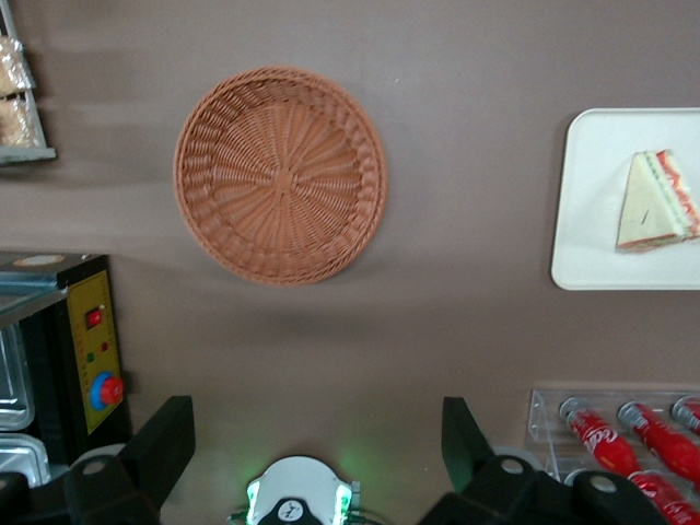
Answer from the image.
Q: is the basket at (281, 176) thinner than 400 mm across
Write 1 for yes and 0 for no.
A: 1
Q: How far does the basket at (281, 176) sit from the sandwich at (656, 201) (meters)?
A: 0.52 m
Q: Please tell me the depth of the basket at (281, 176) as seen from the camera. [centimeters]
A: 62 cm
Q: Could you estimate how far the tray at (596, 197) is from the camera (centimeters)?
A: 62 cm
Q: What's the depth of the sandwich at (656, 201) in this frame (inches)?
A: 22 in
